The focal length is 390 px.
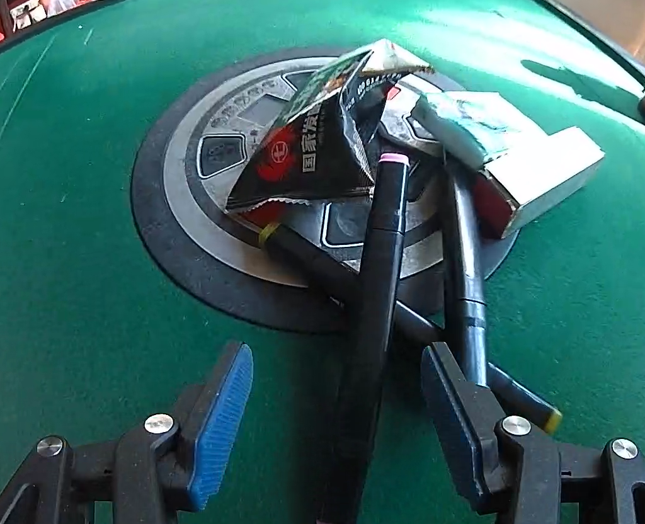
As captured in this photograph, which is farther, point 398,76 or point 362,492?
point 398,76

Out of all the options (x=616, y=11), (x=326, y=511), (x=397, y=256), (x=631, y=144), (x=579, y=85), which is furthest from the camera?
(x=616, y=11)

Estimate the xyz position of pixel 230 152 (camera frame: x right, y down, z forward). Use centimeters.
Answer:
(-5.2, -6.2, 21.2)

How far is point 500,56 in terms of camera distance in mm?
289

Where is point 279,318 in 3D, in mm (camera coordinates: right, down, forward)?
(-18, 24, 160)

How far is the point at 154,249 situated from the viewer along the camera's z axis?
0.178 m

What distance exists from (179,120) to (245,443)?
199 millimetres

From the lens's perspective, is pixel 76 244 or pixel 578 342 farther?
pixel 76 244

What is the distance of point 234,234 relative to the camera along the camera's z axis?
0.182 metres

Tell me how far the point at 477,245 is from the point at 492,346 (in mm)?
44

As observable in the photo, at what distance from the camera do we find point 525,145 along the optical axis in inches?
7.10

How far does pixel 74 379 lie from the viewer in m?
0.143

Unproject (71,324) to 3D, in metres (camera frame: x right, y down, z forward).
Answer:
(-0.121, 0.030, 0.157)

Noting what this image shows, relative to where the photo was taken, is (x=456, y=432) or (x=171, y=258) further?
(x=171, y=258)

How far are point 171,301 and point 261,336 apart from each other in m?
0.045

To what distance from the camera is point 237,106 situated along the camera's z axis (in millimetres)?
236

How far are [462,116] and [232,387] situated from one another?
168 millimetres

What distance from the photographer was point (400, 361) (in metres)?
0.150

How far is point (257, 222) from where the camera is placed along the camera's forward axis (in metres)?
0.185

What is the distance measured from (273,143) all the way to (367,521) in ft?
0.536

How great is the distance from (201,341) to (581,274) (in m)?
0.188

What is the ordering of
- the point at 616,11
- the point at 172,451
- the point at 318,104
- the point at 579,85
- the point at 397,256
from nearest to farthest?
the point at 172,451, the point at 397,256, the point at 318,104, the point at 579,85, the point at 616,11

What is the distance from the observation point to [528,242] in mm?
181
